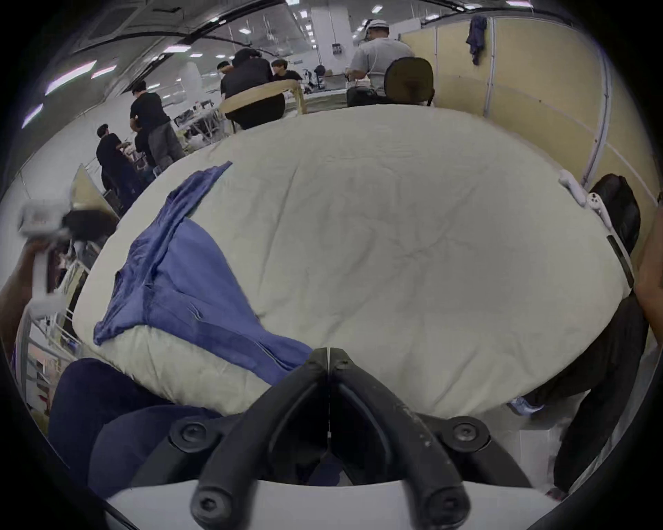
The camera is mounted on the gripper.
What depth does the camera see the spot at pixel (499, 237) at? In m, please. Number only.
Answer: 0.200
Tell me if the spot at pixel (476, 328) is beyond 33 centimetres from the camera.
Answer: No
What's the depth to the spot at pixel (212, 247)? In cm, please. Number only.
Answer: 25.9
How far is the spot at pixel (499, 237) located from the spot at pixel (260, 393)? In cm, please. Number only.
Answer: 33.6
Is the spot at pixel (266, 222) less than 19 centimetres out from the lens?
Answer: No
